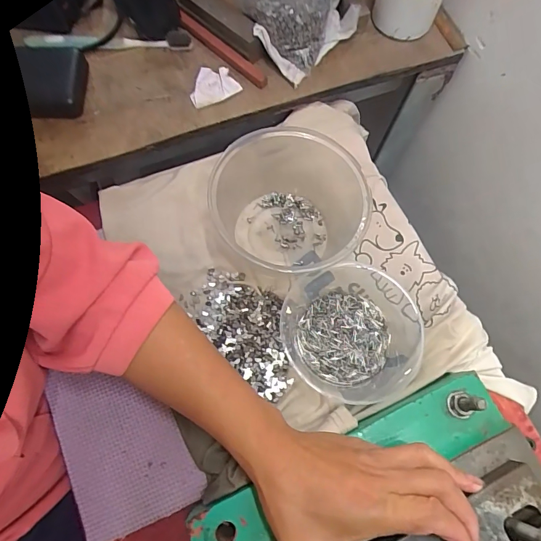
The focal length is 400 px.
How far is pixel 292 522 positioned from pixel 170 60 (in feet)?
1.49

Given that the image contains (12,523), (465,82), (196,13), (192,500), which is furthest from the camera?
(465,82)

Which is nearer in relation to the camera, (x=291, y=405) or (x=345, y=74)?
(x=291, y=405)

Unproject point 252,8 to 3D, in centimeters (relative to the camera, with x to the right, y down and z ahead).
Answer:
(-1.9, -27.3, 41.4)

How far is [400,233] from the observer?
0.43 meters

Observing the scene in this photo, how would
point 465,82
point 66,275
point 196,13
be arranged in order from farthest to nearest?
point 465,82 → point 196,13 → point 66,275

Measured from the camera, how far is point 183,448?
1.143 ft

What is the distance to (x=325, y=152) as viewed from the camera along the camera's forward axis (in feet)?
1.39

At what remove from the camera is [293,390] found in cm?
35.9

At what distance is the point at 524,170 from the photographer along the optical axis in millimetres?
569

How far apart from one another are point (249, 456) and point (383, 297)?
0.707 feet

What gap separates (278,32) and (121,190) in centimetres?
23.5

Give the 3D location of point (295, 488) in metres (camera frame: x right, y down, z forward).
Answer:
(0.016, 0.136, 0.249)

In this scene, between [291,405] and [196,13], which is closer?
[291,405]

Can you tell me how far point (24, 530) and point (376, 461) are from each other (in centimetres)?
35.7

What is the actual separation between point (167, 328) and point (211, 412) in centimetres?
6.8

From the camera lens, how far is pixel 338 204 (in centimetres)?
42.6

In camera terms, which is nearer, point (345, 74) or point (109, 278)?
point (109, 278)

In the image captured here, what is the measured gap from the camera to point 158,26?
45.2 cm

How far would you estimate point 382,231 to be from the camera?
0.43m

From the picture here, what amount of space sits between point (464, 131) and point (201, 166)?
38.8 centimetres

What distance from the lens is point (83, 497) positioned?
337mm

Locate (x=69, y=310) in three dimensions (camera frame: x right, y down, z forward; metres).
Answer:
(-0.140, 0.028, 0.278)
